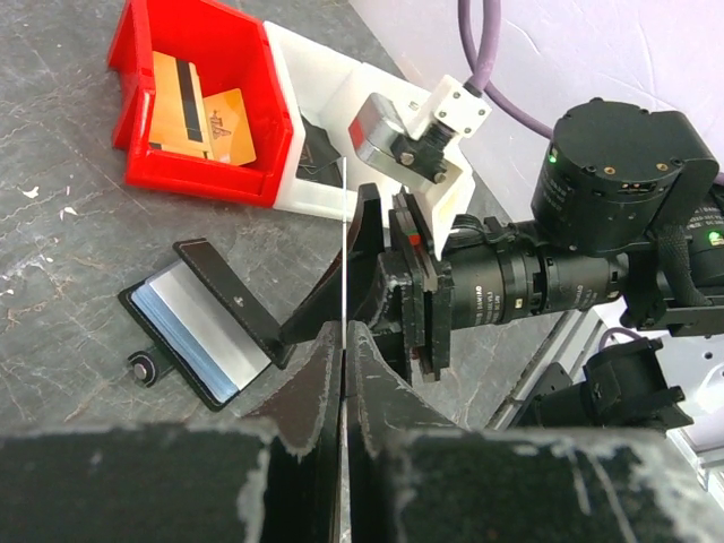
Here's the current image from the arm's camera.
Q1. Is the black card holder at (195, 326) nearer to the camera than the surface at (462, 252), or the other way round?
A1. surface at (462, 252)

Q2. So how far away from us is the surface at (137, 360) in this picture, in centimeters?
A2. 30.8

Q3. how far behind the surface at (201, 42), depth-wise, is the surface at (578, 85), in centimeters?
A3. 25.2

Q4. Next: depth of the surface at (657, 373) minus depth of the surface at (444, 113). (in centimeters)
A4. 22.1

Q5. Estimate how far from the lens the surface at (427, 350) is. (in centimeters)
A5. 27.2

